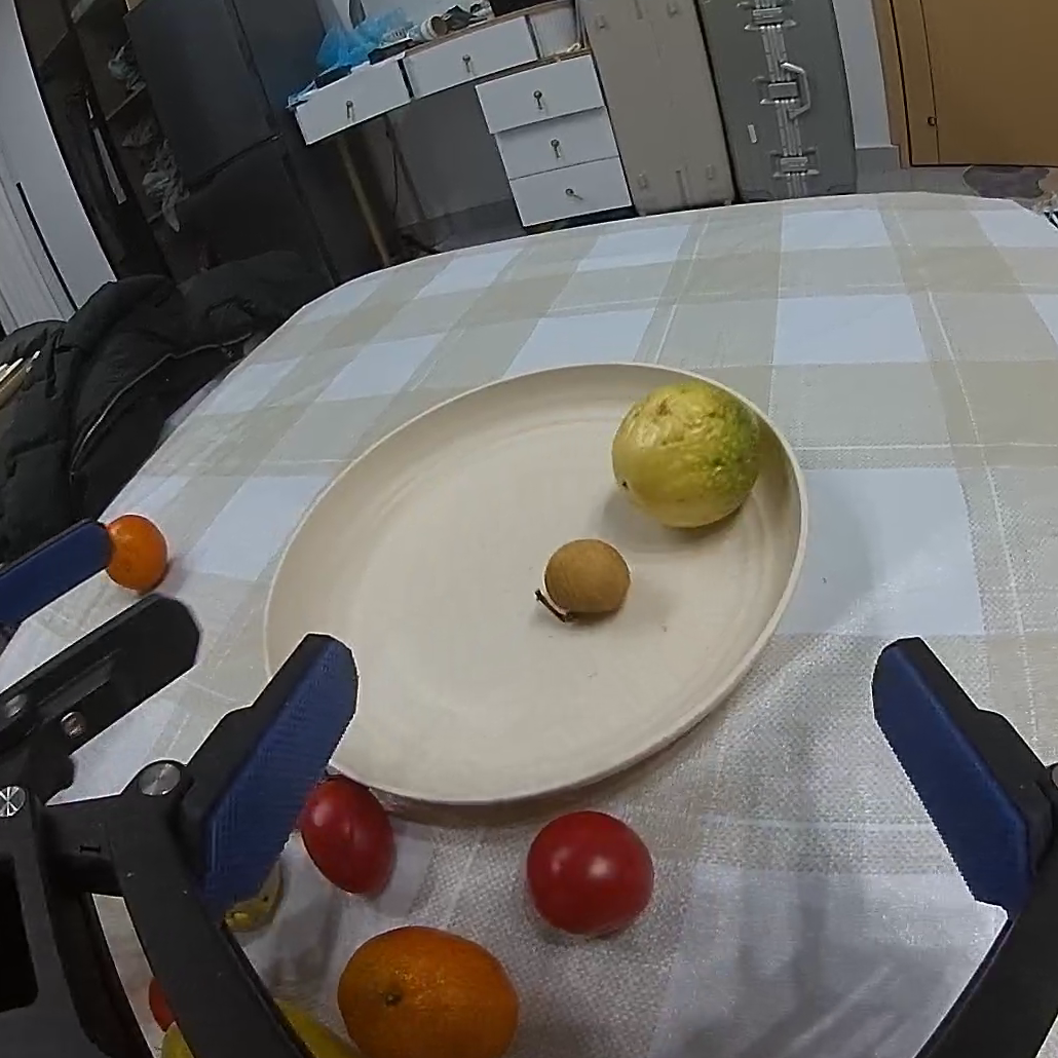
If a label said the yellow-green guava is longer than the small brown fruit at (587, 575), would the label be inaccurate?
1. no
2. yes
1
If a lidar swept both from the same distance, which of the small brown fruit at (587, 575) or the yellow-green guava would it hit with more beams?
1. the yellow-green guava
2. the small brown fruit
1
